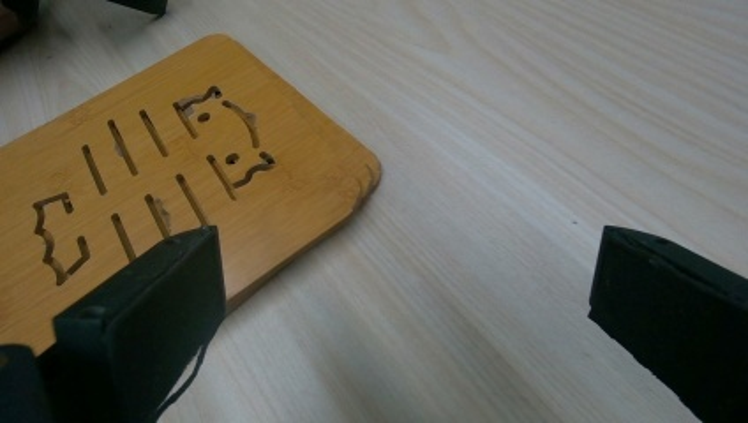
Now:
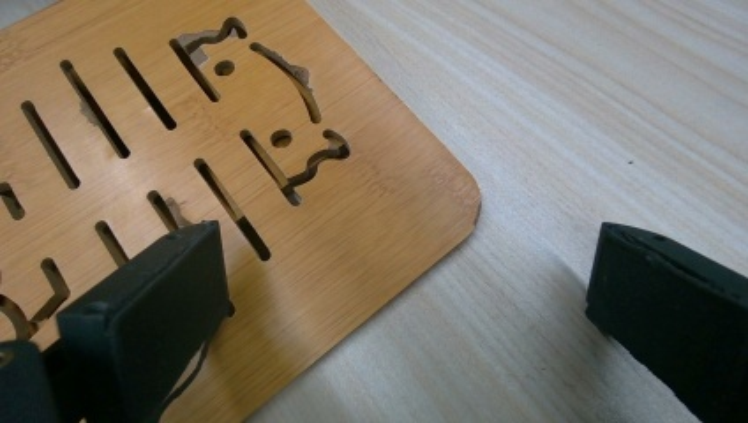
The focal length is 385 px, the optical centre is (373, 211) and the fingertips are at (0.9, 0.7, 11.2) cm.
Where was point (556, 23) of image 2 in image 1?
[510, 100]
